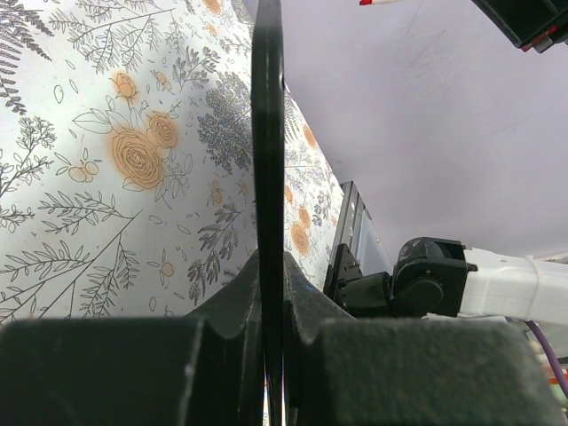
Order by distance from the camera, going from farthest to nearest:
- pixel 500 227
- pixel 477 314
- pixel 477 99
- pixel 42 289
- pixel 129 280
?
pixel 500 227
pixel 477 99
pixel 477 314
pixel 129 280
pixel 42 289

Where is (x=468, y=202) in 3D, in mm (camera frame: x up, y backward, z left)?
(25, -636, -352)

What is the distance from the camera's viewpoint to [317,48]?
54.5cm

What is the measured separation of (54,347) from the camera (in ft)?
0.104

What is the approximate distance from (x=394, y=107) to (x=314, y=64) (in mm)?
149

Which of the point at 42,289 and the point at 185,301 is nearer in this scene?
the point at 42,289

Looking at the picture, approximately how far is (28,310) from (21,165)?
2.74 inches

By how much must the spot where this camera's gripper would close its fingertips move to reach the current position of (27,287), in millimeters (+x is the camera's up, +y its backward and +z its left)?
(-14, -3, 109)

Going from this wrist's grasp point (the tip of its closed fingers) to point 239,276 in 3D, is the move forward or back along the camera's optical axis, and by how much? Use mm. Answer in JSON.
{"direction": "back", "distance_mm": 38}

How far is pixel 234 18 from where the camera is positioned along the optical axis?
17.94 inches

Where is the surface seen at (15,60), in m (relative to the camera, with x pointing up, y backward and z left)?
(0.082, -0.182, 0.138)

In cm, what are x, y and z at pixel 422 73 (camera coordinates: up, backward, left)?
(22.1, -53.4, -22.6)

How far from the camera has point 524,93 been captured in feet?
1.692

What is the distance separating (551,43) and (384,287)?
0.877 feet

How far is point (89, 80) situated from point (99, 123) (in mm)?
30

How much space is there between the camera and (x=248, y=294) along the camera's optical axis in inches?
3.76

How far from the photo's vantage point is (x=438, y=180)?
2.054ft

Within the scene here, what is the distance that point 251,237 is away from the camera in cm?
31.8

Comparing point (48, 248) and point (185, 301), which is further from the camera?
point (185, 301)

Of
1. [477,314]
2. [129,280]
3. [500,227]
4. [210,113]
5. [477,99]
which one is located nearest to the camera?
[129,280]

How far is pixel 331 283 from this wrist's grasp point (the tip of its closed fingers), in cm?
30.3

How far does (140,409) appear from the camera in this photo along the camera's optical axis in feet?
0.094

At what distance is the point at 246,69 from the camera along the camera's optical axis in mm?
432

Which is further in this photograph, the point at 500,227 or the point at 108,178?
the point at 500,227

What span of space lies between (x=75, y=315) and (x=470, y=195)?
25.58 inches

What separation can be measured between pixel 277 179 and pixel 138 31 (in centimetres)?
27.8

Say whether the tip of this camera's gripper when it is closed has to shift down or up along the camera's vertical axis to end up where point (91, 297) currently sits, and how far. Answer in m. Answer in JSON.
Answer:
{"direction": "down", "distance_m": 0.023}
